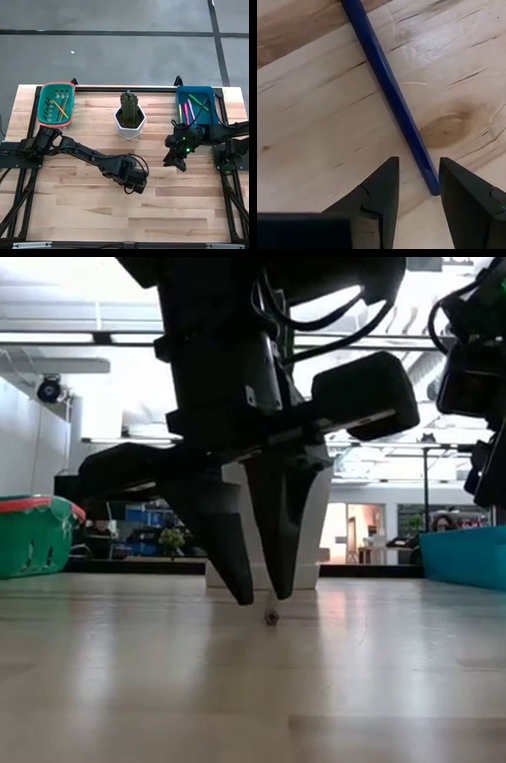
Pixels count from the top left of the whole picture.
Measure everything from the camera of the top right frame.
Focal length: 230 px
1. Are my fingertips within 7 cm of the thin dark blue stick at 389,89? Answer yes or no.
Yes.
